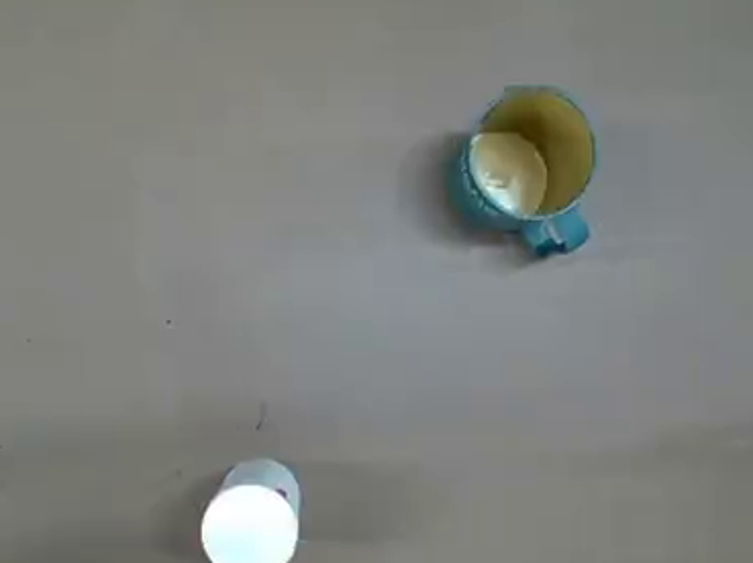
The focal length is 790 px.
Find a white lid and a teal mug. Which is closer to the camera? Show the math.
White lid: pixel (252, 525), depth ≈ 47.2 cm
Teal mug: pixel (523, 164), depth ≈ 56.3 cm
Compare the depths: 47.2 < 56.3
Answer: white lid
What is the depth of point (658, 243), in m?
0.578
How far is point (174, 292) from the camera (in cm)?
57.0
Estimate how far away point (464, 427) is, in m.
0.582
